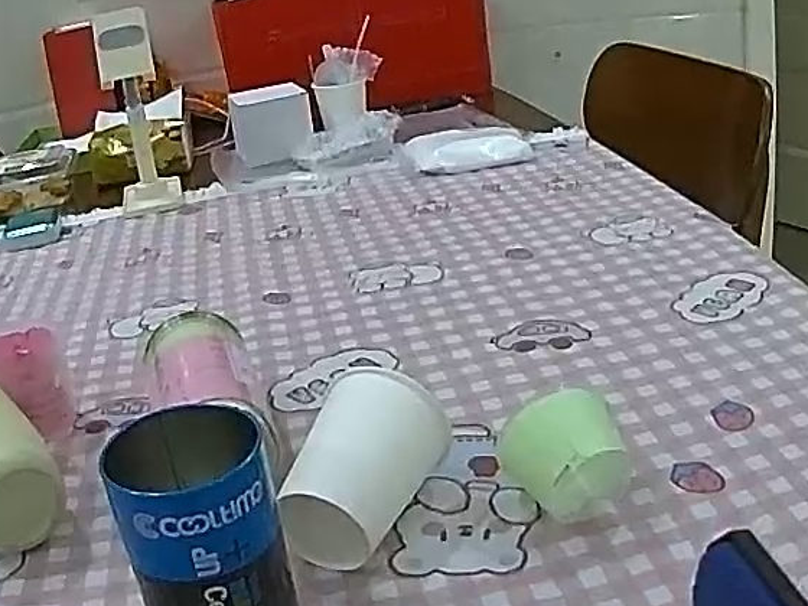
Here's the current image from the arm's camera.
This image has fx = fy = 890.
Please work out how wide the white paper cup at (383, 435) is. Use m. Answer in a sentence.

The real width of the white paper cup at (383, 435) is roughly 0.059 m.

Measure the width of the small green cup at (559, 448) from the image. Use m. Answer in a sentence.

Width-wise, the small green cup at (559, 448) comes in at 0.060 m.

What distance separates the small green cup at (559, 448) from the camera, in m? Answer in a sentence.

The small green cup at (559, 448) lies at roughly 0.416 m from the camera.

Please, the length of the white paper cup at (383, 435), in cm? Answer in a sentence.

The true length of the white paper cup at (383, 435), not its pixel size, is 10.8 cm.

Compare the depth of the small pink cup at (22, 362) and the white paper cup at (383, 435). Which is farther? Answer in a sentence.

Checking the small pink cup at (22, 362) against the white paper cup at (383, 435), the farther from the camera turns out to be the small pink cup.

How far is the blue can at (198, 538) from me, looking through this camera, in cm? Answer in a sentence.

Looking through the camera, the blue can at (198, 538) is about 32.4 cm away.

